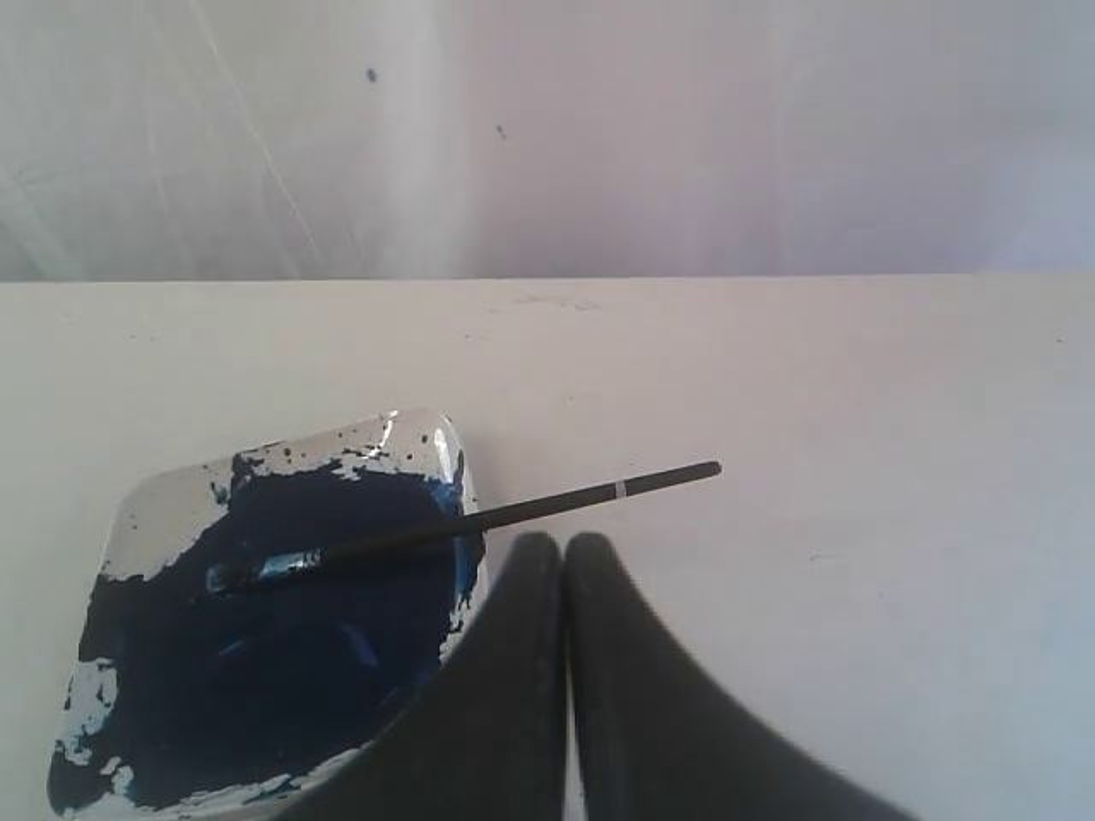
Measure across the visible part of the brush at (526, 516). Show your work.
Actual size ~ 31.8 cm
Endpoints: (208, 583), (707, 478)
Apparent size = sqrt((707 - 208)**2 + (583 - 478)**2) = 510 px
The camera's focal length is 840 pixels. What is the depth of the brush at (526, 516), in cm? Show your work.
Distance = focal length * actual size / apparent size = 840 * 31.8 / 510 = 52.4 cm
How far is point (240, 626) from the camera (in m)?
0.50
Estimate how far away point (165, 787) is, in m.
0.43
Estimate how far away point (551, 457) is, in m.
0.56
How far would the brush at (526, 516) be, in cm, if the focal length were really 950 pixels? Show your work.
Distance = focal length * actual size / apparent size = 950 * 31.8 / 510 = 59.2 cm
